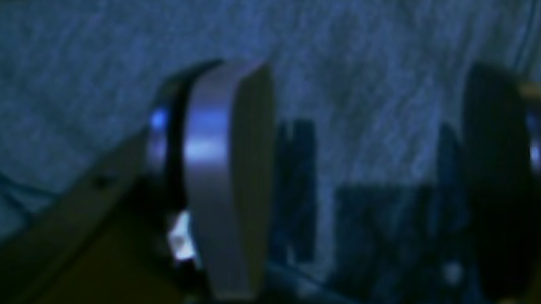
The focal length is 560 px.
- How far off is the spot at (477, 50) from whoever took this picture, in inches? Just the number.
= 5.1
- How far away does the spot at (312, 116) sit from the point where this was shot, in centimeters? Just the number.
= 14.0
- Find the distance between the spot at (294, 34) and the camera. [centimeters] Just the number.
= 13.6
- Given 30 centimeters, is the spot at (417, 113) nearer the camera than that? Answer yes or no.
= yes
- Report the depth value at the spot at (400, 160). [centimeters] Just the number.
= 13.6
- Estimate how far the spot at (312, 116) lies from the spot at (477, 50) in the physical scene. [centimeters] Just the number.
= 4.4
